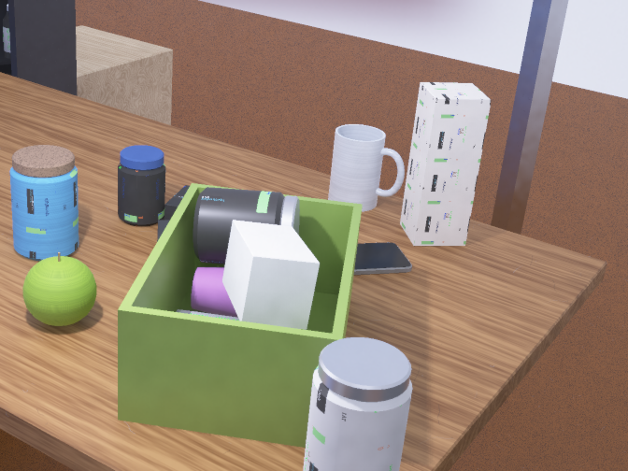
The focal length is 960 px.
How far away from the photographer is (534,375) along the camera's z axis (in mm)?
2722

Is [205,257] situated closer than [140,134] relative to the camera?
Yes

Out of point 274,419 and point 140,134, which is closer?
point 274,419

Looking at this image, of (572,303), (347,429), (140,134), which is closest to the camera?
(347,429)

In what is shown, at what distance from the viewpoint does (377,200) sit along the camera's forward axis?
1399 millimetres

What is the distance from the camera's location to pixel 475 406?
0.970m

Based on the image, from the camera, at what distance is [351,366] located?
2.457ft

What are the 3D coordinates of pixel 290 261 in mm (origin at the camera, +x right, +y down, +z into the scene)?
(-22, 24, 897)

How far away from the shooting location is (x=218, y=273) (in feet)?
3.418

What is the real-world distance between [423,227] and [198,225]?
14.62 inches

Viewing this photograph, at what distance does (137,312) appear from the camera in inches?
33.11

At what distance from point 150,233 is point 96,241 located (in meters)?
0.074

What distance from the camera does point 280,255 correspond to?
2.961 feet

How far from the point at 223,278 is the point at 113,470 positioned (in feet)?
0.817

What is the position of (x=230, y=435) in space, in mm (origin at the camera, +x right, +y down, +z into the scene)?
(-78, 185, 887)

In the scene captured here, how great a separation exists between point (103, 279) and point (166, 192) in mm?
276

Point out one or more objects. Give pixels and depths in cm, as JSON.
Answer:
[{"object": "jar", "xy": [141, 185], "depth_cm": 123.6}, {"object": "box", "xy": [444, 163], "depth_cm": 124.3}]

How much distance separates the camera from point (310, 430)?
2.538 feet
